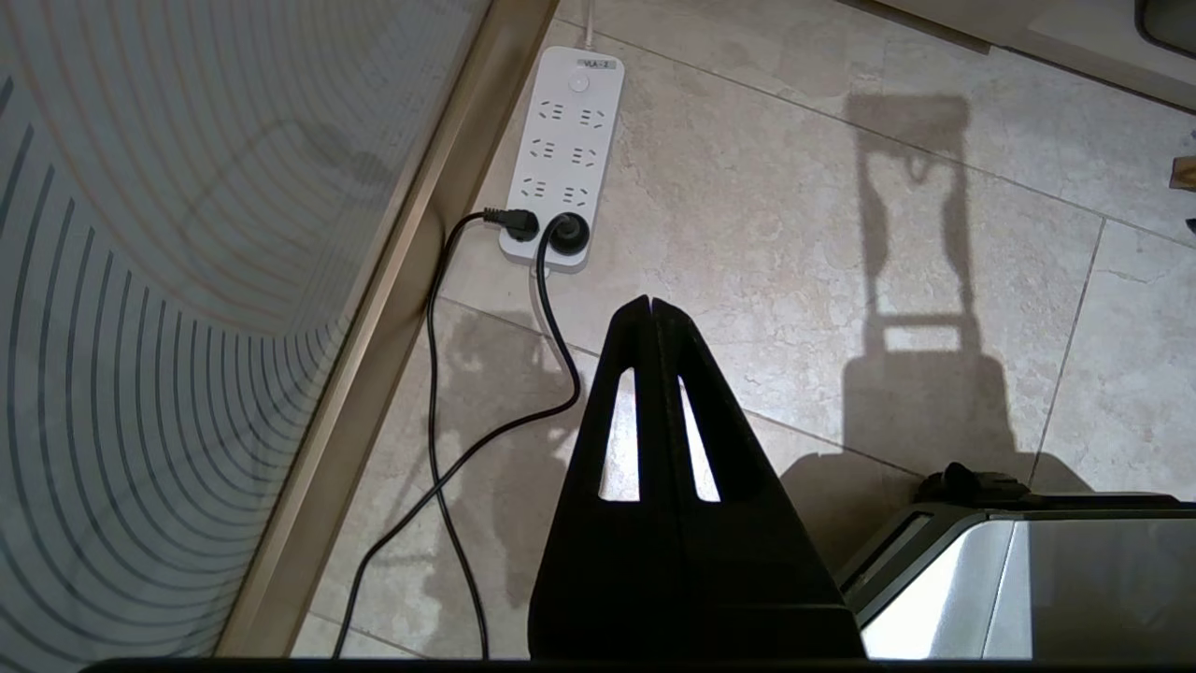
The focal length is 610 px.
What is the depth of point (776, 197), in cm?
63.4
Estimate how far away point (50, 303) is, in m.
0.240
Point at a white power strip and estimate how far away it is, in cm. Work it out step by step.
Pixel: (579, 76)
Endpoints: (519, 149), (604, 168)
Span in the image = √((604 − 519)² + (168 − 149)²) = 87 px
Real span ≈ 8.7 cm
Depth = focal length × real span ÷ span in the image = 610 × 8.7 ÷ 87 = 61.0 cm
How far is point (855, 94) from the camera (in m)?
0.647
